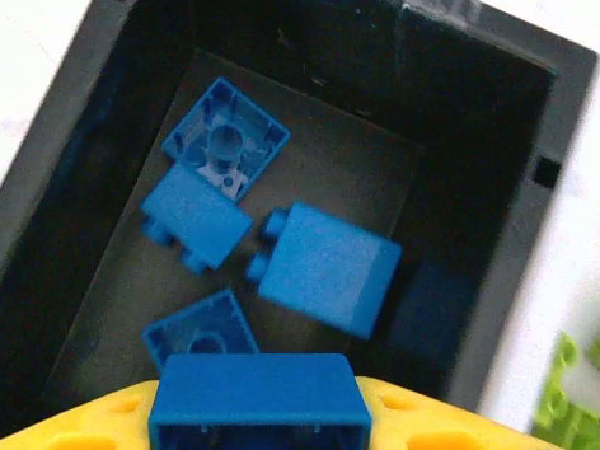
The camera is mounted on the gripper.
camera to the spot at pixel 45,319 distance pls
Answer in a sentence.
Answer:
The spot at pixel 45,319 has a depth from the camera of 14.4 cm.
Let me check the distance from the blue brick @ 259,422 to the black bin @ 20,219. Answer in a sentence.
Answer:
distance from the blue brick @ 259,422 to the black bin @ 20,219 is roughly 7.4 cm
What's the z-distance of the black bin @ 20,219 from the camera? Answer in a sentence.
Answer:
In this image, the depth of the black bin @ 20,219 is roughly 10.6 cm.
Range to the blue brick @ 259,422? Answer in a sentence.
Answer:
The estimated depth of the blue brick @ 259,422 from the camera is 6.8 cm.
